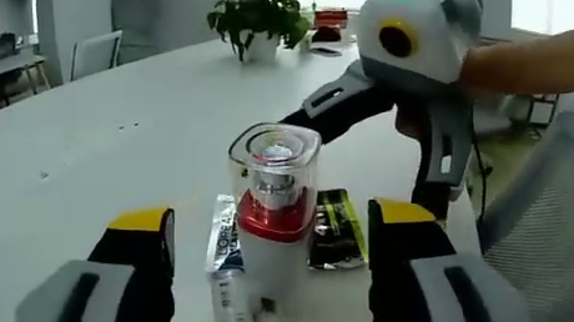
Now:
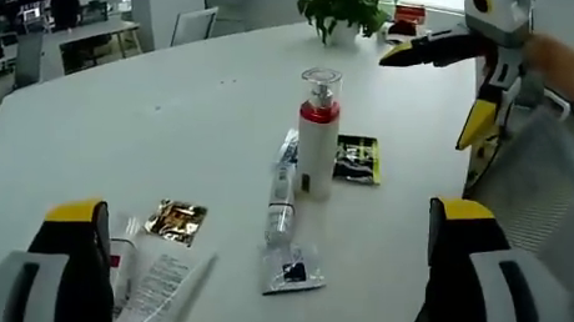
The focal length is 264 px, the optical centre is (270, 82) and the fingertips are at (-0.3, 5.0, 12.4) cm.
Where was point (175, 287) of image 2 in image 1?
out of view
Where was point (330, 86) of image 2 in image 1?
[298, 176]
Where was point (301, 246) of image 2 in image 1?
out of view
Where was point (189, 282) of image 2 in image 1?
out of view
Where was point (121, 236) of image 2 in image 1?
out of view
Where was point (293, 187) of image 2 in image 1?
[251, 312]
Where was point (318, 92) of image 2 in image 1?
[279, 188]
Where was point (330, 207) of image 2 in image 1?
out of view
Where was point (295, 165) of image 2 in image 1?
[242, 272]
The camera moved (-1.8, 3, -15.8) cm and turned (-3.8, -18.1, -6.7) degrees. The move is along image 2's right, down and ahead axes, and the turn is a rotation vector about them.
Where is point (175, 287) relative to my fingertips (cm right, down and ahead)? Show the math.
Match in image 1: out of view, so can't triangulate
Estimated depth ~ 17.2 cm
Right of the camera ~ -8.6 cm
Down from the camera ~ 18.4 cm
Offset = (right, down, depth) - fingertips = (-8.6, 18.4, 17.2) - (-0.3, 5.0, 12.4) = (-8.3, 13.4, 4.8) cm
If I closed now, would that point be between the fingertips? no
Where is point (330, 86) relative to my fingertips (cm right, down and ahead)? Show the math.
Match in image 1: (298, 176)
Lens distortion: small
Without the rotation = (298, 176) rotated by (3.8, 18.1, 6.7) degrees = (375, 171)
Parallax in y = 171 - 86 = 85 px
Pixels from centre = 171 - 82 = 89 px
Depth = (focal length * move down - pixels from centre * move ahead) / parallax = (264 * 3 - 89 * (-15.8)) / 85 = (792 - (-1406.2)) / 85 = 2198.2 / 85 = 25.9 cm
Right of the camera = (x - centre x) * depth / focal length = (330 - 270) * 25.9 / 264 = 5.9 cm
Down from the camera = (y - centre y) * depth / focal length = (86 - 82) * 25.9 / 264 = 0.4 cm
Offset = (right, down, depth) - fingertips = (5.9, 0.4, 25.9) - (-0.3, 5.0, 12.4) = (6.2, -4.6, 13.5) cm
If I closed now, would that point be between the fingertips? no
